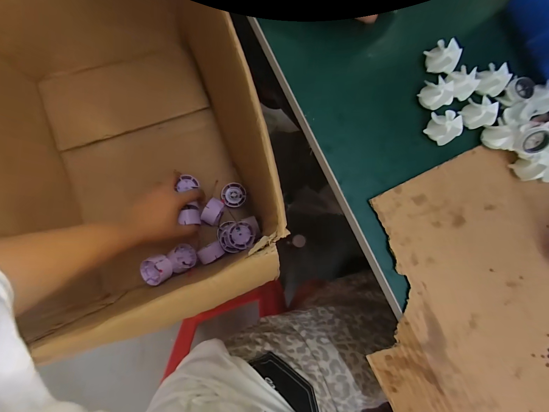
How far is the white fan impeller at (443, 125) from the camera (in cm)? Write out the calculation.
Opposite edges: (423, 130), (462, 130)
Physical span ≈ 4.1 cm
Apparent span = 462 − 423 = 39 px
Focal length ≈ 250 px
Distance = focal length × physical span / apparent span = 250 × 4.1 / 39 = 26.3 cm
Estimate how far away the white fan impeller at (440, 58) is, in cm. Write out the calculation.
Opposite edges: (423, 52), (461, 52)
Physical span ≈ 4.1 cm
Apparent span = 461 − 423 = 38 px
Distance = focal length × physical span / apparent span = 250 × 4.1 / 38 = 27.0 cm
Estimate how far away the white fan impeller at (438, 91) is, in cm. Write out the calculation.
Opposite edges: (416, 95), (453, 95)
Physical span ≈ 3.8 cm
Apparent span = 453 − 416 = 37 px
Distance = focal length × physical span / apparent span = 250 × 3.8 / 37 = 25.7 cm
